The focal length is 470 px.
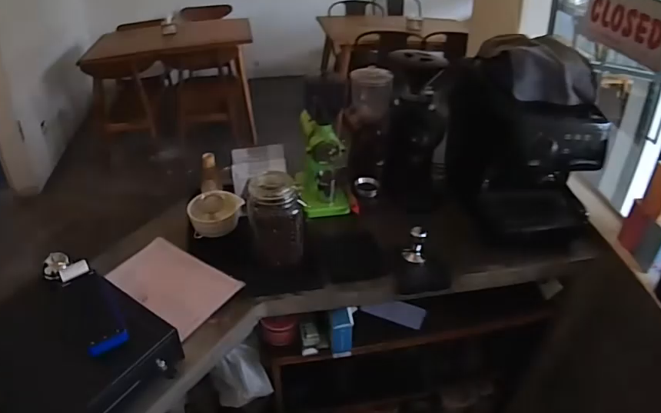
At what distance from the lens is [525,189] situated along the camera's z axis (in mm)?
1057

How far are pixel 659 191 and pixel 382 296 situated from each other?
73.2 centimetres

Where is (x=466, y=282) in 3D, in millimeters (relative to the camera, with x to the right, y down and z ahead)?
(310, 169, 1031)

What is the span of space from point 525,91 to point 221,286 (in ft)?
2.515

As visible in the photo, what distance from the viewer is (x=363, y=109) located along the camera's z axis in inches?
45.68

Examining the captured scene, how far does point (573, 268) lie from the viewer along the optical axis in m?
1.102

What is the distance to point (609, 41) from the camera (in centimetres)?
113.9

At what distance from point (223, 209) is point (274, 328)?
0.303 m

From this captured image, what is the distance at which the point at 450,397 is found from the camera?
4.588ft

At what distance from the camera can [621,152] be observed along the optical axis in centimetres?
196.0

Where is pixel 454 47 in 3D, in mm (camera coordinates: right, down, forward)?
(794, -1022, 2824)

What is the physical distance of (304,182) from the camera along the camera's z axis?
1.217 meters

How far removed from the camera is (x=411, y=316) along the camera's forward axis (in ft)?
3.667

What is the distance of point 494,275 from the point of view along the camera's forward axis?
3.445ft

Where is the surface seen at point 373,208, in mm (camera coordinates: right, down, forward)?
(110, 4, 1203)
